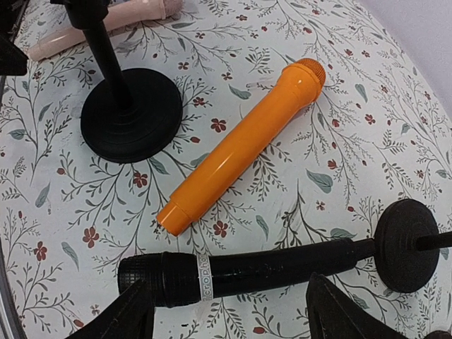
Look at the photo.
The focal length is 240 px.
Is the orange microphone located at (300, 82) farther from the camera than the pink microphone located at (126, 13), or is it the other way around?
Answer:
The pink microphone is the more distant one.
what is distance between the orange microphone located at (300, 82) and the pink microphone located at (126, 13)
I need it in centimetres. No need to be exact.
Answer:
25 cm
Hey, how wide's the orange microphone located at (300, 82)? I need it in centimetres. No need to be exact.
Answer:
Approximately 3 cm.
